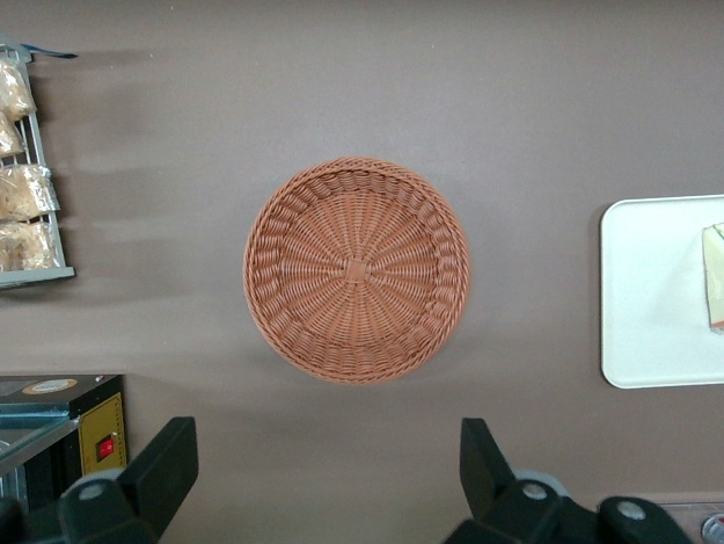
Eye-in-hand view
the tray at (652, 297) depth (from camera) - 626 mm
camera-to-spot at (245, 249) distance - 639 mm
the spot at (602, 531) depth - 93 mm
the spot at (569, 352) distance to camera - 636 mm
